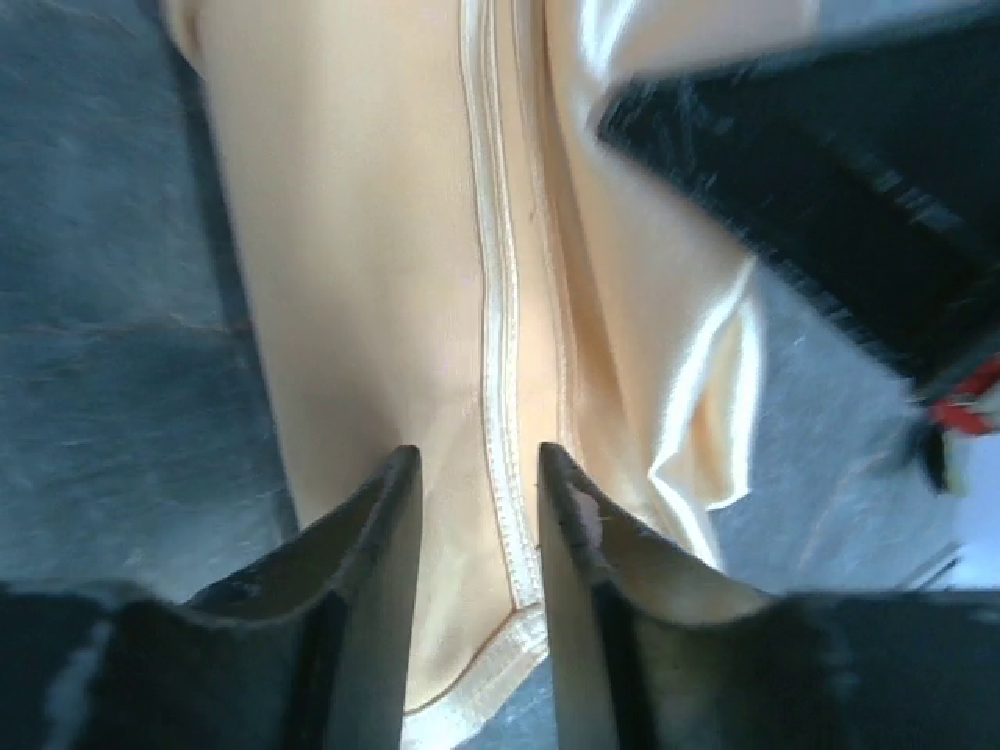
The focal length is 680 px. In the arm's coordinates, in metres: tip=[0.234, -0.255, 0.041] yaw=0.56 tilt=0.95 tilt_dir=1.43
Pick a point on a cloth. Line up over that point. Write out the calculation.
Cloth: at (505, 308)
Where the gripper would land: (419, 441)
Offset right in the image ~ 0.026 m
Offset up in the image ~ 0.031 m
Image right, in the arm's axes = (cos(yaw), sin(yaw)) = (cos(0.56), sin(0.56)) = (0.847, 0.531)
Image up, in the arm's axes = (-sin(yaw), cos(yaw)) = (-0.531, 0.847)
Move = offset right * image right + offset up * image up = 0.026 * (0.847, 0.531) + 0.031 * (-0.531, 0.847) = (0.006, 0.040) m
Goal = tip + move = (0.234, -0.255) + (0.006, 0.040) = (0.240, -0.215) m
Length of the move = sqrt(0.006**2 + 0.040**2) = 0.040 m
Lined up already (within 0.02 m)? 0.040 >= 0.02, so no
